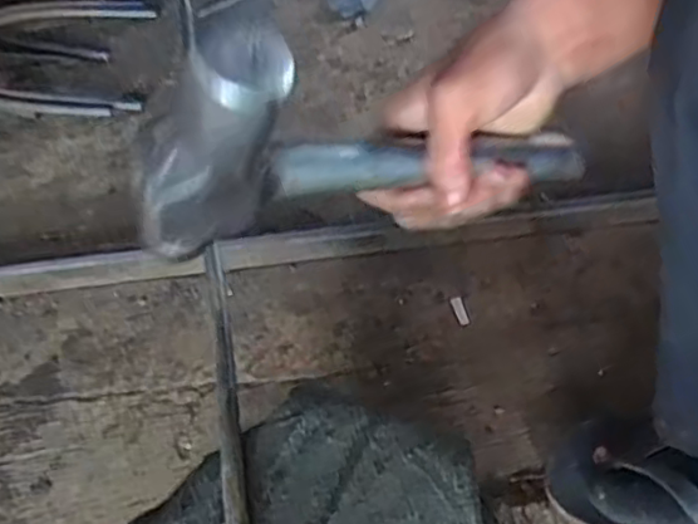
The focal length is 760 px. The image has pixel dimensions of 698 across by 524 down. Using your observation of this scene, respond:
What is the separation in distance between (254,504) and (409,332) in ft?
1.078

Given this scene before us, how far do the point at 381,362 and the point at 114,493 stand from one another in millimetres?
248

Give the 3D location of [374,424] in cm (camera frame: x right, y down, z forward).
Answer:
(1.5, 9.0, 42.0)

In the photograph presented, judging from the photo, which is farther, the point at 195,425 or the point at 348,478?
the point at 195,425

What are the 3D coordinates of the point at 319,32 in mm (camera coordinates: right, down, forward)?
(-35, -298, 1040)

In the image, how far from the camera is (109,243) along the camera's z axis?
2.785 feet

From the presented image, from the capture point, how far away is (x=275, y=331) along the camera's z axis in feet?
2.406

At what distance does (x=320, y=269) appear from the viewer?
2.532 feet

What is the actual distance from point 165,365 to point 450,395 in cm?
26.6

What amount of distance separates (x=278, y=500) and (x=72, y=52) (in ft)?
2.929

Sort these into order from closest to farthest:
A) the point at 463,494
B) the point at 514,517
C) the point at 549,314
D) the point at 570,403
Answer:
1. the point at 463,494
2. the point at 514,517
3. the point at 570,403
4. the point at 549,314

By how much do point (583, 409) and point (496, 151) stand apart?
0.974 feet

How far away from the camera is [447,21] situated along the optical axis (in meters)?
1.034

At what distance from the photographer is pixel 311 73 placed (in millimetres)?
979

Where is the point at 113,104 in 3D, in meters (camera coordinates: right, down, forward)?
(-0.287, -0.191, 1.004)

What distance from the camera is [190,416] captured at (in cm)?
68.3

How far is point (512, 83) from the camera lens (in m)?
0.388

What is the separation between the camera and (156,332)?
750mm

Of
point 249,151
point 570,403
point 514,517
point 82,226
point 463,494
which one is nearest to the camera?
point 249,151

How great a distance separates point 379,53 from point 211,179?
2.325 ft

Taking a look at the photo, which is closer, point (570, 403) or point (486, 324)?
point (570, 403)

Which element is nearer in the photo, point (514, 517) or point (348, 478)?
point (348, 478)

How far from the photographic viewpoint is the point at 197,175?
0.331 m
